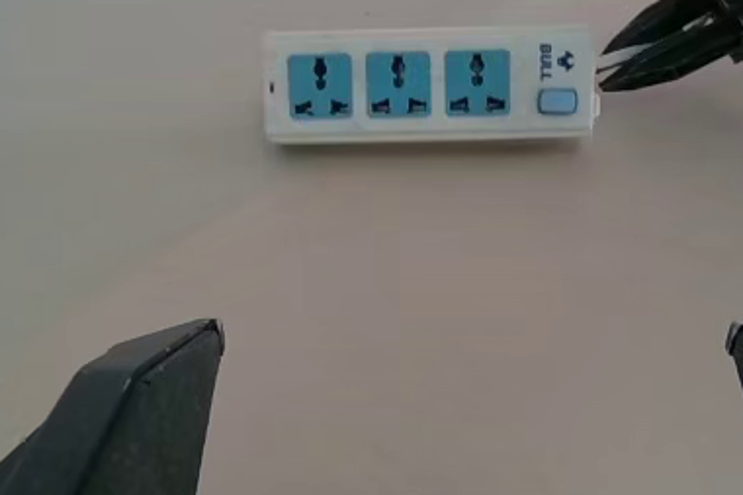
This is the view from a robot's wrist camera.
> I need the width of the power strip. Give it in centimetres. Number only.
5.3
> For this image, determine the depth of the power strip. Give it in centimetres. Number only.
38.4
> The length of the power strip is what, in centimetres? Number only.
16.4
